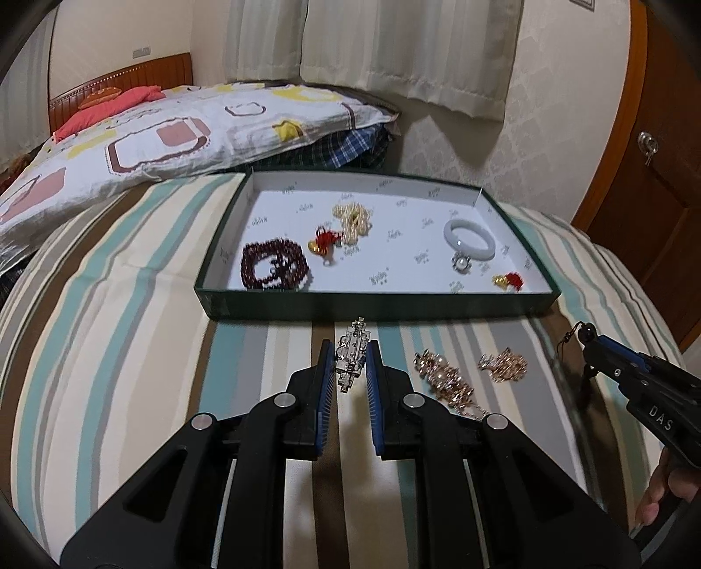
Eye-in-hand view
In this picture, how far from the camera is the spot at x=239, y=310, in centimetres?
approx. 18.6 centimetres
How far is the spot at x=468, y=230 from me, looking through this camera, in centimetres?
approx. 32.4 centimetres
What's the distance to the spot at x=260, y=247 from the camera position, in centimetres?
approx. 24.4 centimetres
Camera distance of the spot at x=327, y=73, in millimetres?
approx. 841 millimetres
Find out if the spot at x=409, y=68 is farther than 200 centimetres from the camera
no
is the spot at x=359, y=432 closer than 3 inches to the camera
no
